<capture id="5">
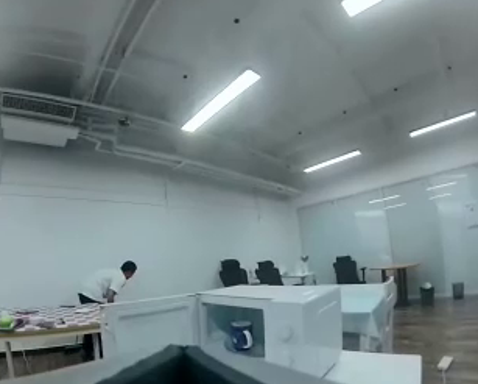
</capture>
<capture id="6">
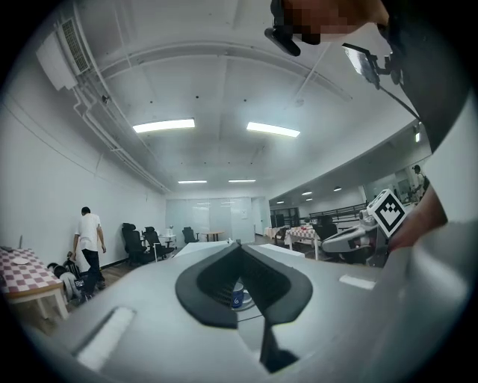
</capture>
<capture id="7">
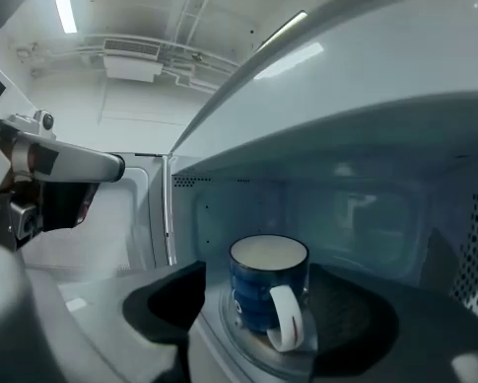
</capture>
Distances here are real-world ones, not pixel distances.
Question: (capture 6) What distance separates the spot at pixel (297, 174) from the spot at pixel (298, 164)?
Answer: 1.4 feet

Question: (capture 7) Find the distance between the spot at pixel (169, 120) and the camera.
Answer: 9.1 feet

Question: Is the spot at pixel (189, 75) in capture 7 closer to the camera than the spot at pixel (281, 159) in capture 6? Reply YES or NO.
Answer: YES

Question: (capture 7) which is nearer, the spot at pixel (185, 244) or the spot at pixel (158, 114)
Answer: the spot at pixel (185, 244)

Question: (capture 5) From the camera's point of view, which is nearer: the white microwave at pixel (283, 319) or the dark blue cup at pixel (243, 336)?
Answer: the white microwave

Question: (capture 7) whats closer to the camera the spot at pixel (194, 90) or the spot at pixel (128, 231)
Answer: the spot at pixel (128, 231)

